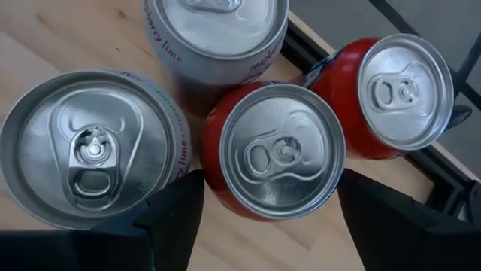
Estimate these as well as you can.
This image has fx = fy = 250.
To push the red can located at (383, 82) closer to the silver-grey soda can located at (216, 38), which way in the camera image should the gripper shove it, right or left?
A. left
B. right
A. left
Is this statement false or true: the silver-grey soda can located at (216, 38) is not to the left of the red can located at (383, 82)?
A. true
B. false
B. false
